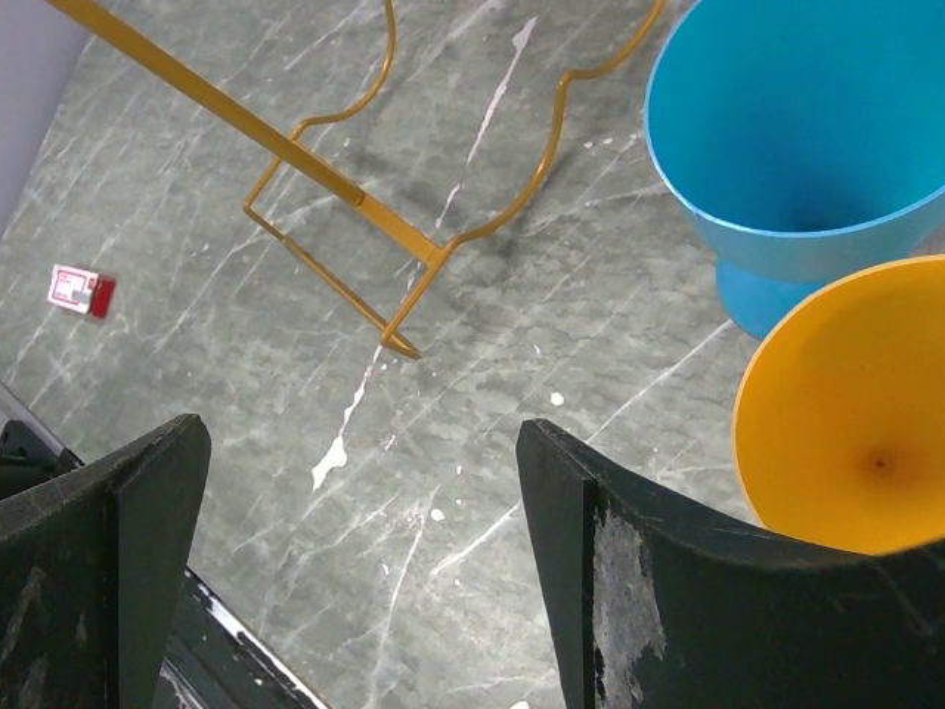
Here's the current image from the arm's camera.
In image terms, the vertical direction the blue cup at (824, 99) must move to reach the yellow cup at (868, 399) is down.
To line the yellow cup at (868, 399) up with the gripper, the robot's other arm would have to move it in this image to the left.
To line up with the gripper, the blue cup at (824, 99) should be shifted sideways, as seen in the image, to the left.
